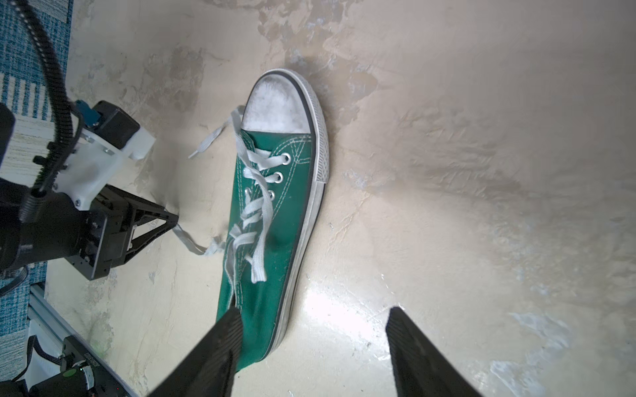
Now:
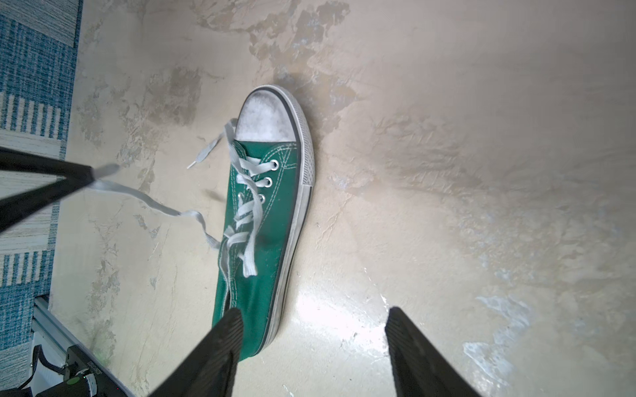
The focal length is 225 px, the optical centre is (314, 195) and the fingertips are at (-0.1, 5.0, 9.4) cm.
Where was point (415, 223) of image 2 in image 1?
[440, 229]
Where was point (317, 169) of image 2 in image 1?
[332, 164]
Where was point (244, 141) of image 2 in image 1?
[252, 131]
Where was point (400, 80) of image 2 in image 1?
[430, 68]
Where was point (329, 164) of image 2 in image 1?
[345, 159]
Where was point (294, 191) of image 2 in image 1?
[307, 188]
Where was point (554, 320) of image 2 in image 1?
[596, 343]
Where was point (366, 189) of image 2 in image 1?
[386, 188]
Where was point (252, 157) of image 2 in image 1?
[262, 149]
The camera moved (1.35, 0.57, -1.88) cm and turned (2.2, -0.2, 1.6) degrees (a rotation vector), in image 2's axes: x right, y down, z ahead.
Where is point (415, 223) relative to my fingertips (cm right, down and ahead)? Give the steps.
In image 1: (440, 229)
Lens distortion: small
With the camera's turn undone = (440, 229) rotated by (-2.2, 0.2, -1.6) degrees = (443, 234)
Parallax in x = 443 - 415 = 28 px
Pixels from centre = 443 - 314 = 129 px
Depth = (focal length · move right - pixels from centre · move ahead) / parallax = (225 · 1.35 - 129 · (-1.88)) / 28 = (303.75 - (-242.52)) / 28 = 546.27 / 28 = 19.5 cm
Right of the camera = (x - centre x) · depth / focal length = (415 - 314) · 19.5 / 225 = 8.8 cm
Down from the camera = (y - centre y) · depth / focal length = (223 - 195) · 19.5 / 225 = 2.4 cm
Offset = (right, down, depth) - fingertips = (8.8, 2.4, 19.5) - (-0.1, 5.0, 9.4) = (8.9, -2.6, 10.1) cm
Between the fingers? no
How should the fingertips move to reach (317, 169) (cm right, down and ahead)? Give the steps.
In image 1: (332, 164)
Lens distortion: small
With the camera's turn undone = (332, 164) rotated by (-2.2, 0.2, -1.6) degrees = (332, 172)
Parallax in x = 332 - 317 = 15 px
Pixels from centre = 332 - 314 = 18 px
Depth = (focal length · move right - pixels from centre · move ahead) / parallax = (225 · 1.35 - 18 · (-1.88)) / 15 = (303.75 - (-33.84)) / 15 = 337.59 / 15 = 22.5 cm
Right of the camera = (x - centre x) · depth / focal length = (317 - 314) · 22.5 / 225 = 0.3 cm
Down from the camera = (y - centre y) · depth / focal length = (169 - 195) · 22.5 / 225 = -2.6 cm
Offset = (right, down, depth) - fingertips = (0.3, -2.6, 22.5) - (-0.1, 5.0, 9.4) = (0.4, -7.6, 13.1) cm
Between the fingers? no
